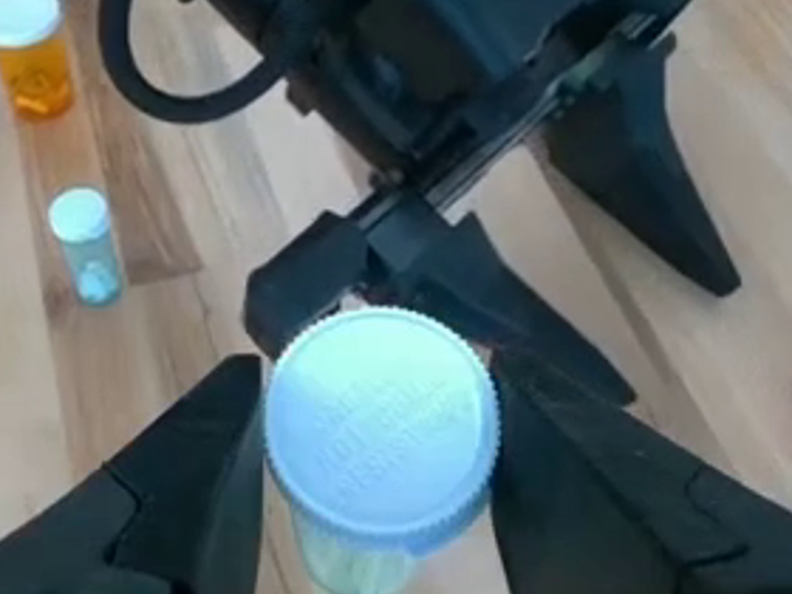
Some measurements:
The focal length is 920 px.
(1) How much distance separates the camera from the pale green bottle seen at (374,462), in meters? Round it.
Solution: Approximately 0.09 meters
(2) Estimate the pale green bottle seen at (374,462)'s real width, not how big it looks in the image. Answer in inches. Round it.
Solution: Approximately 1 inch
